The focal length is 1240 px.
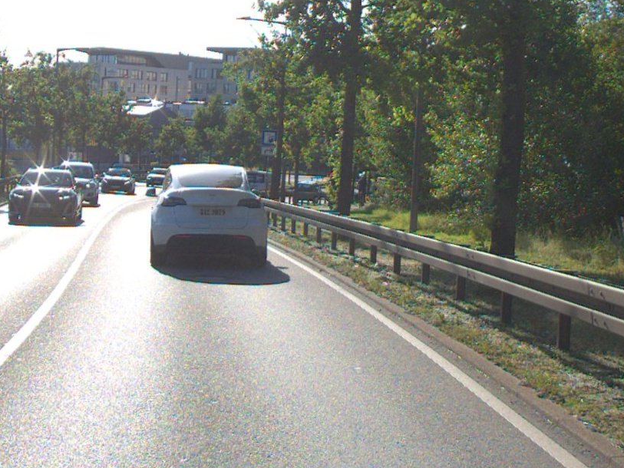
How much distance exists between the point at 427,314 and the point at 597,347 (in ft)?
8.16

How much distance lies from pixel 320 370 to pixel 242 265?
35.1 feet

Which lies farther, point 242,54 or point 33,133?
point 33,133

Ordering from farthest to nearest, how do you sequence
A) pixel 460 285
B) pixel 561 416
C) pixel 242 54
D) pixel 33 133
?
pixel 33 133
pixel 242 54
pixel 460 285
pixel 561 416

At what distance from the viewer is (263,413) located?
7948 millimetres

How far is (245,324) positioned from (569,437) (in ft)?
18.6

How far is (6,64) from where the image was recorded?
50851 mm

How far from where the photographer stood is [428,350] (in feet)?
35.6

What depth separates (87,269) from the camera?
1887 centimetres

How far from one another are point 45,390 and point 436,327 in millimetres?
4678

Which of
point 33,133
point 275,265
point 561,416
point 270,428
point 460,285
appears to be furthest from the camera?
point 33,133

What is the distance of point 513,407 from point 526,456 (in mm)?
1489

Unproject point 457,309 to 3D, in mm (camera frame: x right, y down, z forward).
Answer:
(1559, 768, 13370)

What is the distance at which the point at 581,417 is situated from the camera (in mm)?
7703

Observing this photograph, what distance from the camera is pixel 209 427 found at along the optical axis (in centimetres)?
745

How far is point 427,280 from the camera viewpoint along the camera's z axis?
16.8 metres

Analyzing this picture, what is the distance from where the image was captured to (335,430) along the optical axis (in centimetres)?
738

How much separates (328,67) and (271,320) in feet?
50.3

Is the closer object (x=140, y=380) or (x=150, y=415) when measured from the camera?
(x=150, y=415)

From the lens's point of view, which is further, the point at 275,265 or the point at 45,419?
the point at 275,265

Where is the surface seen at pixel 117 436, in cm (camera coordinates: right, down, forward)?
(-112, 111, 717)

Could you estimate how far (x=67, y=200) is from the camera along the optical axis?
34.6m

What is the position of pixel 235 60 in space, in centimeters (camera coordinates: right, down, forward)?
(-238, -515, 3834)
